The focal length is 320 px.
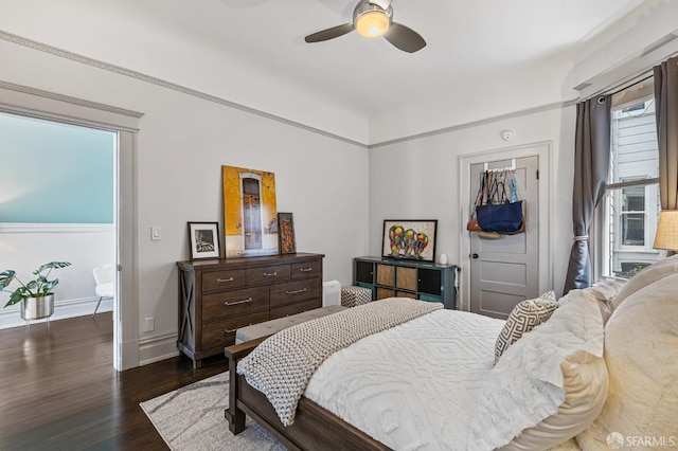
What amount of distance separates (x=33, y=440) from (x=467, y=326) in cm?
269

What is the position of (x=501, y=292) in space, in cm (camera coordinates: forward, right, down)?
(388, 200, 83)

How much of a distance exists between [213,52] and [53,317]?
4054 millimetres

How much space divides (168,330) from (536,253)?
4019 mm

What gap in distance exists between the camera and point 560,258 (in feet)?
11.4

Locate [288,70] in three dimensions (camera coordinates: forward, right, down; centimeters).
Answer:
(366, -58, -180)

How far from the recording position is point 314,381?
4.95 ft

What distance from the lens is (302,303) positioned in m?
3.56

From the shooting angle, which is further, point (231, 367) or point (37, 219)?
point (37, 219)

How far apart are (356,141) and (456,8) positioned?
254 cm

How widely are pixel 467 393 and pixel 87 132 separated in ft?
19.0

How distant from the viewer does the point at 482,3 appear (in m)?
2.54

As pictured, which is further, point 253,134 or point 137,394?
point 253,134

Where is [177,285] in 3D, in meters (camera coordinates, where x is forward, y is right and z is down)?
(3.10, -1.58, 0.59)

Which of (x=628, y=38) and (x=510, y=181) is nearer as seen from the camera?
(x=628, y=38)

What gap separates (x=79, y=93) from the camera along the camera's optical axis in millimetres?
2570

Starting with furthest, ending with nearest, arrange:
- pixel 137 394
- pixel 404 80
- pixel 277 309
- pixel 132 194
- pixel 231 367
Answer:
pixel 404 80 → pixel 277 309 → pixel 132 194 → pixel 137 394 → pixel 231 367

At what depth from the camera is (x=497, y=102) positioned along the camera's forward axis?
390 cm

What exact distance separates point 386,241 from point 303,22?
10.3ft

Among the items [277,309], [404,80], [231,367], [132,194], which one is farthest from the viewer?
[404,80]

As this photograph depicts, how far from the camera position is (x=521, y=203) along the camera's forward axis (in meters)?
3.65

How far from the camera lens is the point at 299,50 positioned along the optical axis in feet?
10.7

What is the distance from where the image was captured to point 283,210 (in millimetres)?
4012
